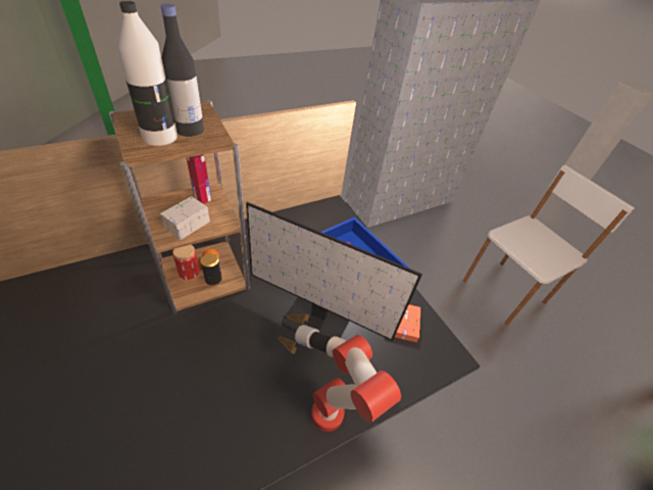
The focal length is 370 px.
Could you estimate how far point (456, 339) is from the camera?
4.569ft

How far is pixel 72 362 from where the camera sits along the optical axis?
3.899 ft

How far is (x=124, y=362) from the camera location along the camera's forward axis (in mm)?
1205

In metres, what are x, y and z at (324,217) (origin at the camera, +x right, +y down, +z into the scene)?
(-0.007, -0.131, 1.797)

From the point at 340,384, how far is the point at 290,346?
0.658ft

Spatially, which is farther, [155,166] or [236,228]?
[155,166]

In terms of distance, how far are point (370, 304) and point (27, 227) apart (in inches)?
47.74

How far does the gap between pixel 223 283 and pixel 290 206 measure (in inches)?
21.69

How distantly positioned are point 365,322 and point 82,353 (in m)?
0.940

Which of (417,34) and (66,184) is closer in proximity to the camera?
(66,184)

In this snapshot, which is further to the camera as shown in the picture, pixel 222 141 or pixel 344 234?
pixel 344 234

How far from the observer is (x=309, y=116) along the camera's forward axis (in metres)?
1.524

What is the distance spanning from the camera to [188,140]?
99.8 centimetres

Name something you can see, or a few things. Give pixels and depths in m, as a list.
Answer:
- jar [186, 262]: 1.371 m
- bottle [145, 78]: 0.846 m
- monitor [328, 277]: 1.188 m

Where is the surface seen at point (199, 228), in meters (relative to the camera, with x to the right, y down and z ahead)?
(-0.416, -0.055, 1.211)

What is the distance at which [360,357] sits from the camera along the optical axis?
0.935 m

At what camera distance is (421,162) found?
2633mm

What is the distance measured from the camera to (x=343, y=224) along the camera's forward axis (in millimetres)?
1668
